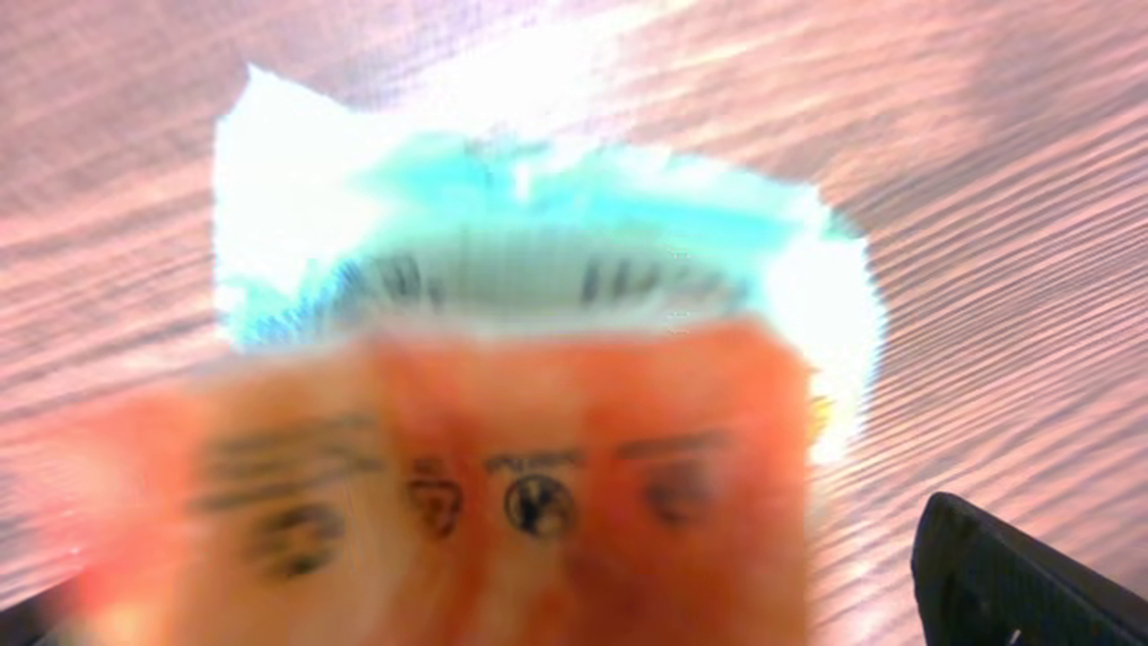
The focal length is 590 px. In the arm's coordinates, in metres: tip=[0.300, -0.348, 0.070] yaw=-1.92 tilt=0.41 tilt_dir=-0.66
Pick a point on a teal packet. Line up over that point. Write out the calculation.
Teal packet: at (391, 221)
Going straight down, the gripper lands at: (539, 423)
Error right in the image ≈ -0.041 m
Error up in the image ≈ 0.057 m
Image right, in the arm's axes = (cos(yaw), sin(yaw)) = (cos(-1.92), sin(-1.92)) = (-0.342, -0.940)
Image up, in the arm's axes = (-sin(yaw), cos(yaw)) = (0.940, -0.342)
Move = error right × image right + error up × image up = -0.041 × (-0.342, -0.940) + 0.057 × (0.940, -0.342) = (0.068, 0.019) m
Goal = tip + move = (0.300, -0.348) + (0.068, 0.019) = (0.368, -0.329) m
Length of the move = √(0.068² + 0.019²) = 0.071 m
Lined up already (within 0.02 m)? 0.071 ≥ 0.02, so no
